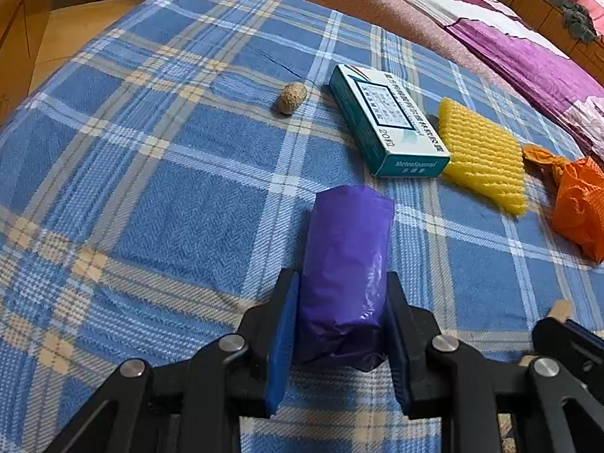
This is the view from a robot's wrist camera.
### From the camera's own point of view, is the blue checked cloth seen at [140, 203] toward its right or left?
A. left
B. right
A

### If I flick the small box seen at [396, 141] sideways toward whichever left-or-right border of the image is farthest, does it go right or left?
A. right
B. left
B

